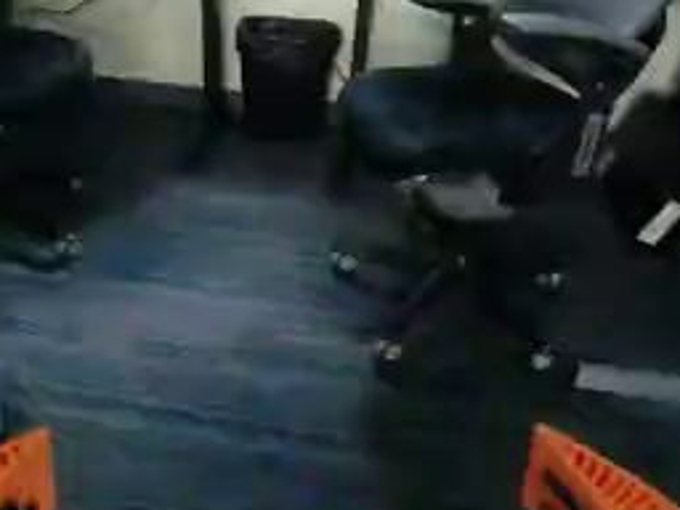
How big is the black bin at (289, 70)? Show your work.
Real span ≈ 42.6 cm
Endpoints: (289, 19), (289, 139)
Span in the image = 139 - 19 = 120 px
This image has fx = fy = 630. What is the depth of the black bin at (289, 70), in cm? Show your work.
Depth = focal length * real span / span in the image = 630 * 42.6 / 120 = 223.7 cm
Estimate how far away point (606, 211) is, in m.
2.138
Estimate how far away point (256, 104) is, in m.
2.432
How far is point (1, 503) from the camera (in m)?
0.161
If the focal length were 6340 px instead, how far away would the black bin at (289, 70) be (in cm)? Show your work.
Depth = focal length * real span / span in the image = 6340 * 42.6 / 120 = 2250.7 cm
